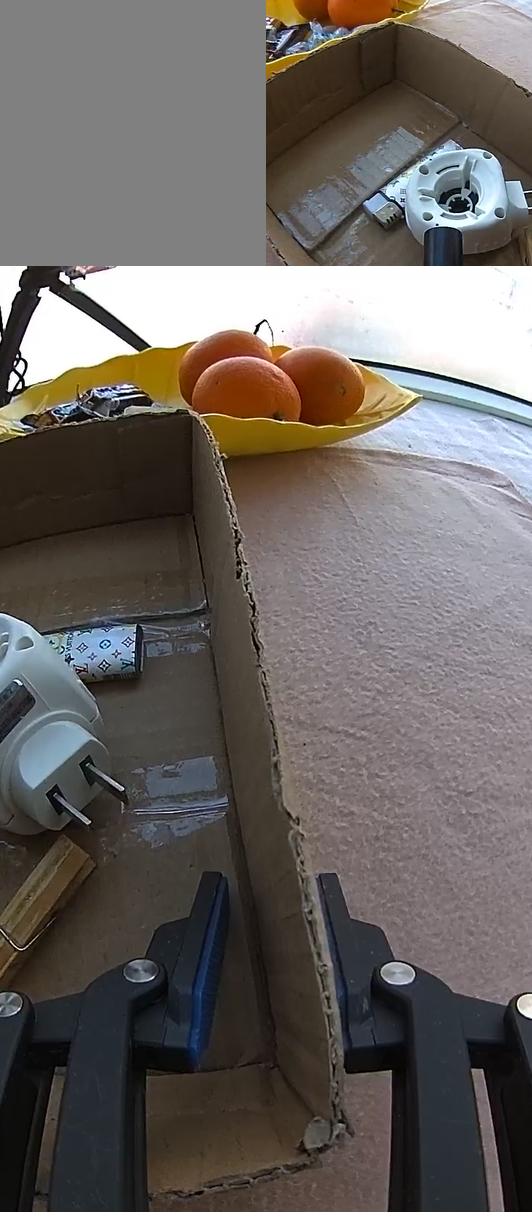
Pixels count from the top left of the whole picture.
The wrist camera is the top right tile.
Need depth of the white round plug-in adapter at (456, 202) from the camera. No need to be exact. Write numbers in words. six inches
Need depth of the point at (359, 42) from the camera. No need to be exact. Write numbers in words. nine inches
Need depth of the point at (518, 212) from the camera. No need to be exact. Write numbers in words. six inches
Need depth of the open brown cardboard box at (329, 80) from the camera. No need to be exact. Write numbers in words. nine inches
